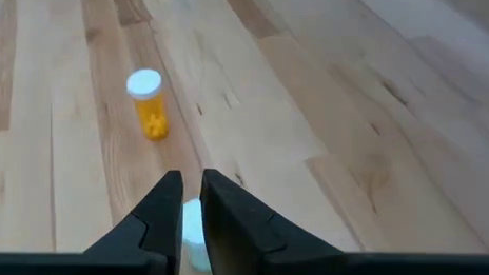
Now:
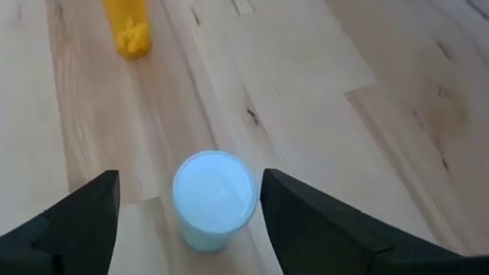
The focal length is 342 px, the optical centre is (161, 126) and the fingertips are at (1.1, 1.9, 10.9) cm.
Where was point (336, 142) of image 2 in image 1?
[297, 195]
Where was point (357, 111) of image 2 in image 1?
[311, 172]
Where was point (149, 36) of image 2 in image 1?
[166, 126]
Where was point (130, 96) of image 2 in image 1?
[154, 166]
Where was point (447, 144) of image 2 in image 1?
[376, 195]
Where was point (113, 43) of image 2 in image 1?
[142, 131]
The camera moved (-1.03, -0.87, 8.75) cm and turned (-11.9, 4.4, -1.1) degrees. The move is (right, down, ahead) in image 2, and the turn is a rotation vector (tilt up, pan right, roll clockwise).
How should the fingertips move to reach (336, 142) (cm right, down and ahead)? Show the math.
In image 1: (297, 195)
Lens distortion: small
Corrected for the turn = (297, 195) rotated by (11.9, -4.4, 1.1) degrees = (264, 124)
Shift in x = 264 − 336 = -72 px
Pixels from centre = 264 − 161 = 103 px
Depth = (focal length × move right − pixels from centre × move ahead) / shift = (342 × (-1.03) − 103 × 8.75) / (-72) = (-352.26 − 901.25) / (-72) = -1253.51 / (-72) = 17.4 cm
Right of the camera = (x − centre x) × depth / focal length = (336 − 161) × 17.4 / 342 = 8.9 cm
Down from the camera = (y − centre y) × depth / focal length = (142 − 126) × 17.4 / 342 = 0.8 cm
Offset = (right, down, depth) − fingertips = (8.9, 0.8, 17.4) − (1.1, 1.9, 10.9) = (7.8, -1.1, 6.5) cm
Is that point where the fingertips would close? no
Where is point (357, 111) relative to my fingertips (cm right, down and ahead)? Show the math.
In image 1: (311, 172)
Lens distortion: small
Corrected for the turn = (311, 172) rotated by (11.9, -4.4, 1.1) degrees = (279, 103)
Shift in x = 279 − 357 = -78 px
Pixels from centre = 279 − 161 = 118 px
Depth = (focal length × move right − pixels from centre × move ahead) / shift = (342 × (-1.03) − 118 × 8.75) / (-78) = (-352.26 − 1032.5) / (-78) = -1384.76 / (-78) = 17.8 cm
Right of the camera = (x − centre x) × depth / focal length = (357 − 161) × 17.8 / 342 = 10.2 cm
Down from the camera = (y − centre y) × depth / focal length = (111 − 126) × 17.8 / 342 = -0.8 cm
Offset = (right, down, depth) − fingertips = (10.2, -0.8, 17.8) − (1.1, 1.9, 10.9) = (9.1, -2.7, 6.9) cm
Is that point where the fingertips would close? no
